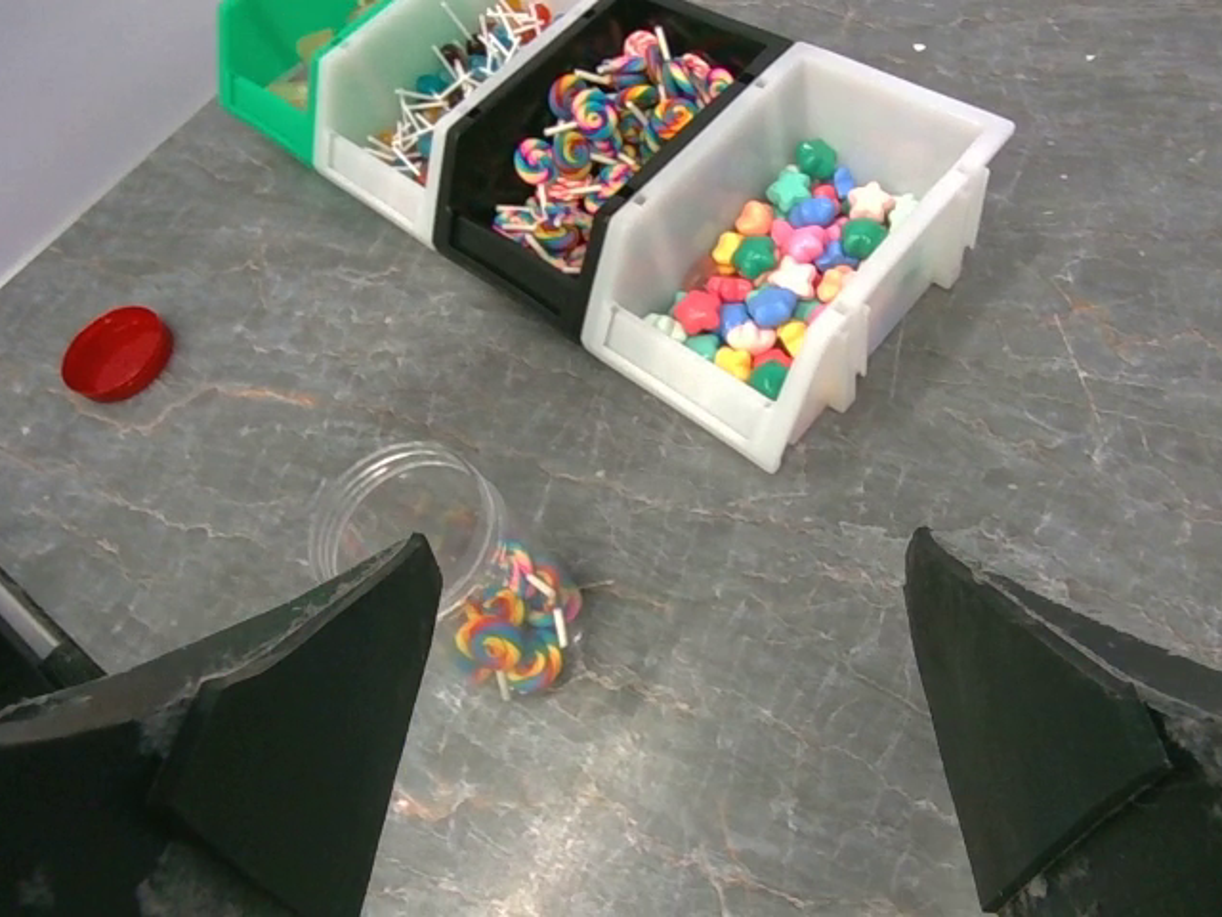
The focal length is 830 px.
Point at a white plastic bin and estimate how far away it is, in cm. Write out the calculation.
Pixel: (915, 142)
Endpoints: (658, 397), (920, 88)
Apparent size = √((920 − 658)² + (397 − 88)²) = 405 px
Physical size ≈ 18.6 cm
Depth = focal length × physical size / apparent size = 830 × 18.6 / 405 = 38.1 cm
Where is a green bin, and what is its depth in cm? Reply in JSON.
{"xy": [262, 106], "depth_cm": 53.7}
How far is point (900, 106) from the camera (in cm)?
38.5
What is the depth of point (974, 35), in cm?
50.3
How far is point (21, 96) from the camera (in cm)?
59.4
